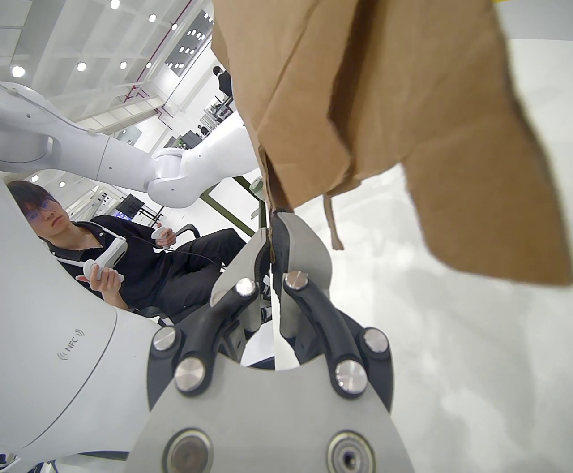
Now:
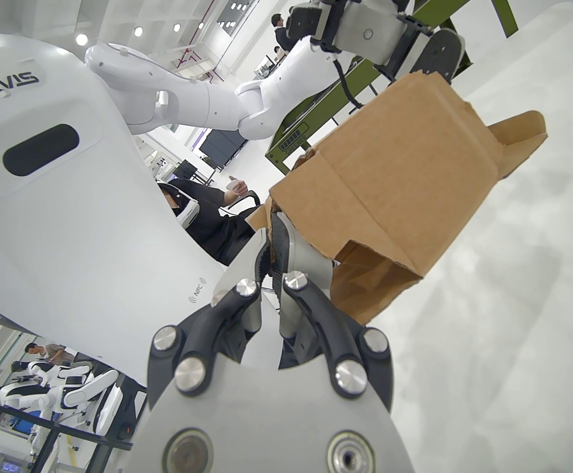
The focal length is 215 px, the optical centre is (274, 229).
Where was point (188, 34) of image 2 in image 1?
[135, 72]
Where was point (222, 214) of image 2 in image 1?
[156, 250]
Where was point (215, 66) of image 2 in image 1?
[163, 103]
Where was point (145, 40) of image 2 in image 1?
[88, 75]
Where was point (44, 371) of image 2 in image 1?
out of view
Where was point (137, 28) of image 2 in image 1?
[80, 64]
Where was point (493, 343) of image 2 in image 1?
hidden
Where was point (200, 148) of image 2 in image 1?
hidden
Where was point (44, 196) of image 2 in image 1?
out of view
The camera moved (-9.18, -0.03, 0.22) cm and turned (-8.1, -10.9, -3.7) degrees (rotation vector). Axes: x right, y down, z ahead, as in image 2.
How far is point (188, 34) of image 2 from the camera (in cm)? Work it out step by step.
Match in image 1: (135, 72)
Lens distortion: too large to triangulate
Depth ≈ 554.6 cm
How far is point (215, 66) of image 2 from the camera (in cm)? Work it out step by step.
Match in image 1: (163, 103)
Lens distortion: too large to triangulate
Depth ≈ 590.2 cm
